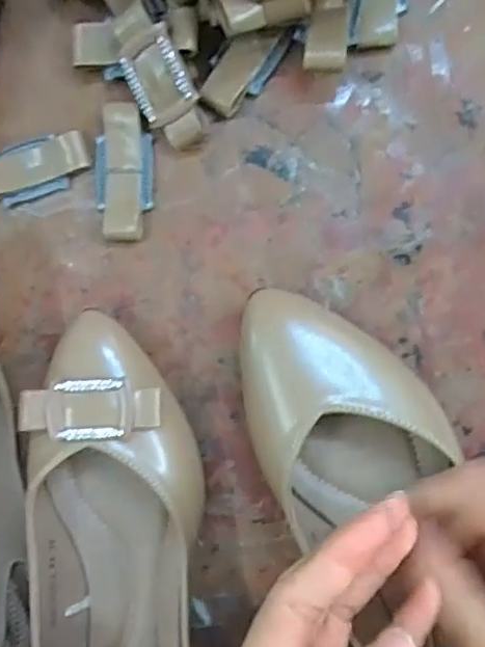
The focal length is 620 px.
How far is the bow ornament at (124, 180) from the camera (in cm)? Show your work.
Endpoints: (127, 102), (127, 241)
Real size ~ 7.0 cm
Size in the image = 241 - 102 = 139 px
Distance from the camera = focal length * real size / size in the image = 620 * 7.0 / 139 = 31.2 cm
